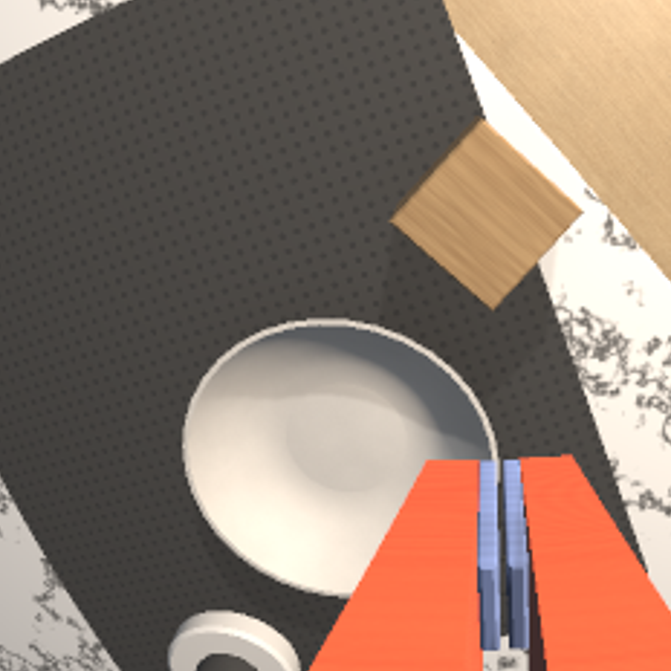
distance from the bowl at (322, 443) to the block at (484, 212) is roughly 0.180 m
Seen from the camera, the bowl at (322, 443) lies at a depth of 0.448 m.
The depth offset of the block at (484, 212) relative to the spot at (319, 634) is -0.164 m.
